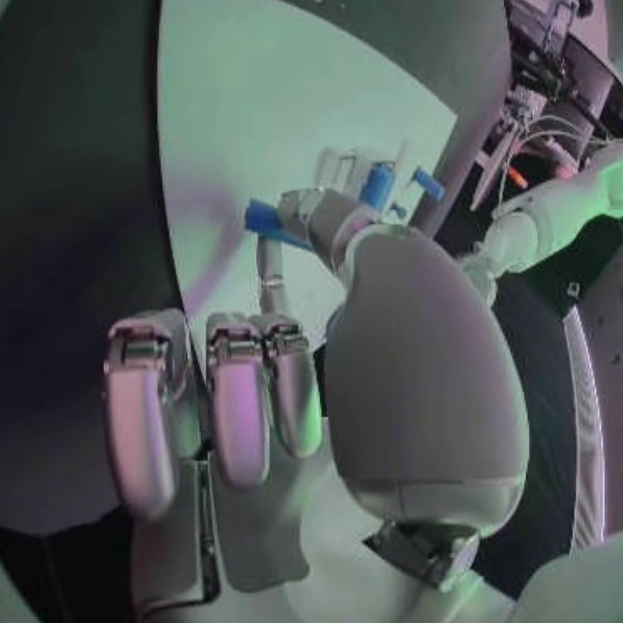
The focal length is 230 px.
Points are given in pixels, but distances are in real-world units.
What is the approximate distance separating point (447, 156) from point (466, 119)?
0.071 meters

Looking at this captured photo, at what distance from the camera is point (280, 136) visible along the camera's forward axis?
118mm

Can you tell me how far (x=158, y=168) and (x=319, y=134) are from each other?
0.103 m

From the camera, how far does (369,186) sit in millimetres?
178

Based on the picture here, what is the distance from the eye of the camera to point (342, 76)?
0.115 m

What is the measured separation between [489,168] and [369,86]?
152.4 centimetres

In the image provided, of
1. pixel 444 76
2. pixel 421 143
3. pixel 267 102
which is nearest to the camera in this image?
pixel 267 102

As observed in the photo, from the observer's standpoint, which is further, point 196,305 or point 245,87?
point 196,305

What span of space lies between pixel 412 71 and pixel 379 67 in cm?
5.5

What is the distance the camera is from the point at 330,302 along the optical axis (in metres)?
0.338

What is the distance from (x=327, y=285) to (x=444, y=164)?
0.999 feet

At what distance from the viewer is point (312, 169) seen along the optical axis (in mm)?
153

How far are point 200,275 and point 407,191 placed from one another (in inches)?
11.14

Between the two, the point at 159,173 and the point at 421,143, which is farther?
the point at 421,143

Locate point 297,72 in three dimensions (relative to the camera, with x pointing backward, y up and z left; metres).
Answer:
(-0.097, 0.105, 0.009)

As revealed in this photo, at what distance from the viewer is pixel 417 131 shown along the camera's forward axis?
0.214 m

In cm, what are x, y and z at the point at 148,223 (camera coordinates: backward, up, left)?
(-9.8, 3.5, 8.6)

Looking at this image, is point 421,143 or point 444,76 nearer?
point 444,76

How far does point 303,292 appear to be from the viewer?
0.843 feet

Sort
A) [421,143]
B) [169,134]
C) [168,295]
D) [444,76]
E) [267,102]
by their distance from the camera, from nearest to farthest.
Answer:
1. [169,134]
2. [267,102]
3. [168,295]
4. [444,76]
5. [421,143]

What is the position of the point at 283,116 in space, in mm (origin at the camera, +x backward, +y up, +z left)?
(-111, 90, 17)

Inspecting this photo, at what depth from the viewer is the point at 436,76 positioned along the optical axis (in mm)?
170

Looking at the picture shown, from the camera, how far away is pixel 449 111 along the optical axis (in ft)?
0.769
